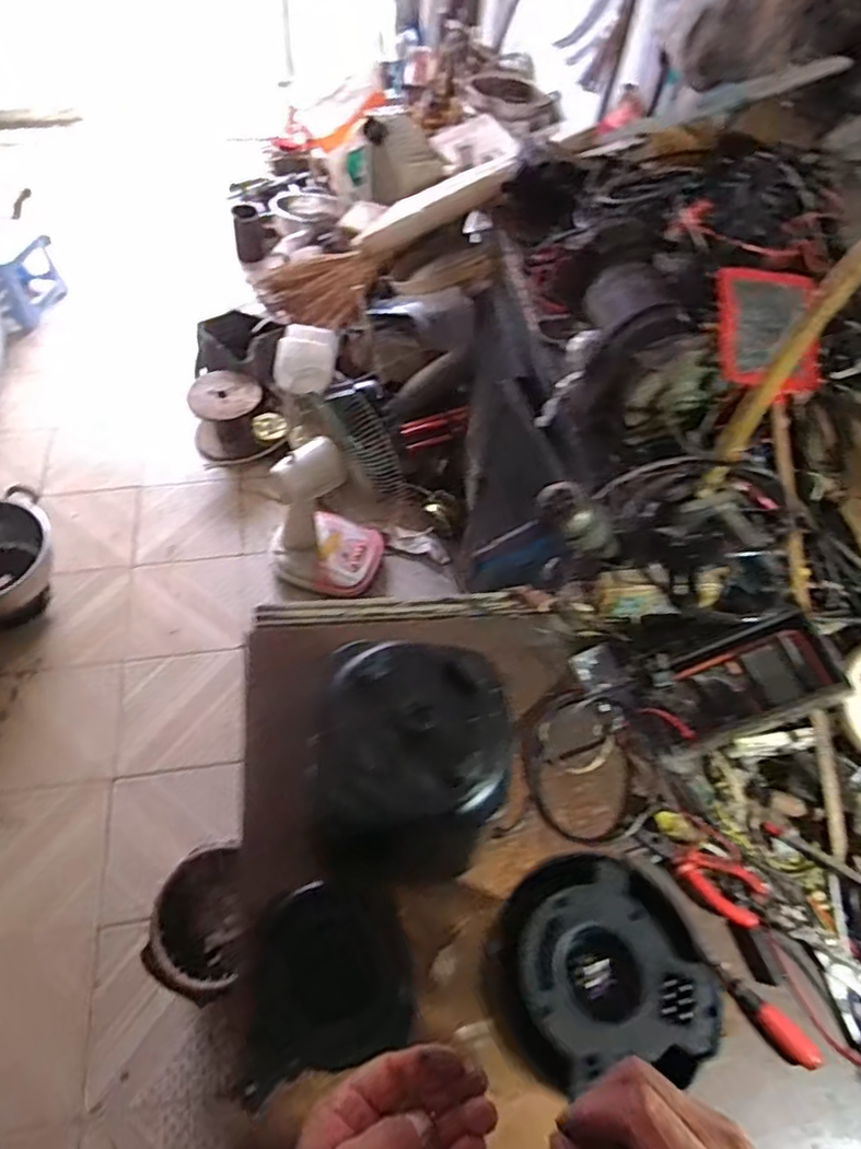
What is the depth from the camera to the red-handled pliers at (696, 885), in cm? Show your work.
Edges: (638, 838), (761, 917)
Physical size across the view ≈ 15.2 cm
Size in pixels = √((761 − 638)² + (917 − 838)²) = 146 px
Focal length ≈ 670 px
Depth = focal length × physical size ÷ size in pixels = 670 × 15.2 ÷ 146 = 69.8 cm
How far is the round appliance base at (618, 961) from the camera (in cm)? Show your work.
Edges: (572, 854), (572, 1099)
Physical size across the view ≈ 16.7 cm
Size in pixels = 1099 − 854 = 245 px
Depth = focal length × physical size ÷ size in pixels = 670 × 16.7 ÷ 245 = 45.7 cm
